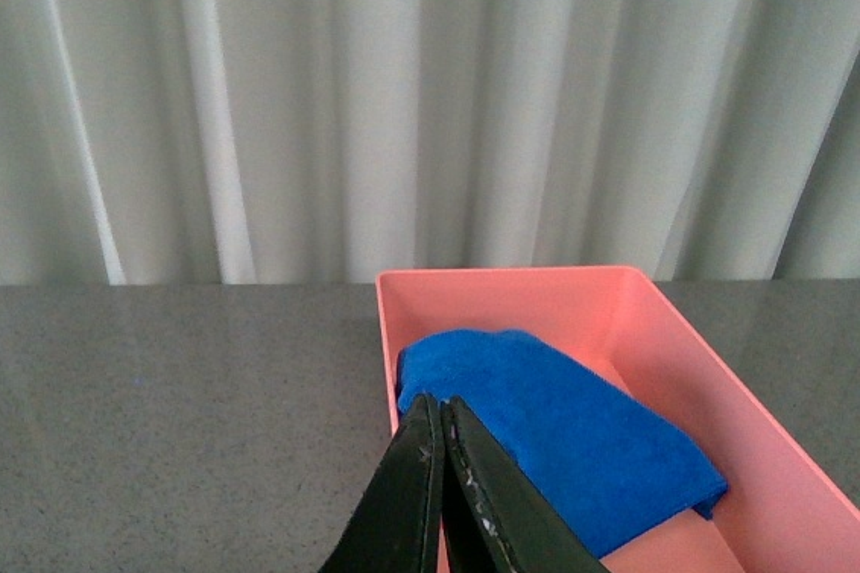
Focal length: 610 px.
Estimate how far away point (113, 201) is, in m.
0.672
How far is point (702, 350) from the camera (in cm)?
44.2
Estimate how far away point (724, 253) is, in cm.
73.8
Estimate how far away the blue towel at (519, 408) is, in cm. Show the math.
Physical size ≈ 19.4 cm
Edges: (424, 339), (670, 516)
Size in the image = √((670 − 424)² + (516 − 339)²) = 303 px
Depth = focal length × physical size / size in the image = 610 × 19.4 / 303 = 39.1 cm
